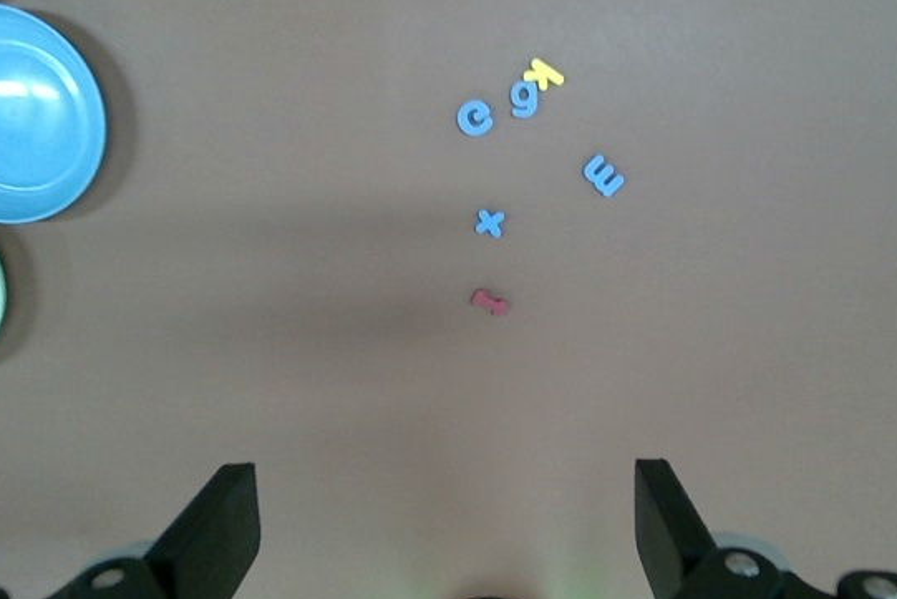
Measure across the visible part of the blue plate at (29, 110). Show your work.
Real size ~ 18.8 cm
Opposite edges: (29, 15), (29, 221)
Size in pixels = 221 - 15 = 206 px
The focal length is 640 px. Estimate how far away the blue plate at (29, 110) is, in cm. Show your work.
Distance = focal length * real size / size in pixels = 640 * 18.8 / 206 = 58.4 cm
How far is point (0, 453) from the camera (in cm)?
67.9
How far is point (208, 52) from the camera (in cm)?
59.0
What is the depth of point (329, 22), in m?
0.583
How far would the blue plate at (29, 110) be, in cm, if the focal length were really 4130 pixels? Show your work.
Distance = focal length * real size / size in pixels = 4130 * 18.8 / 206 = 376.9 cm
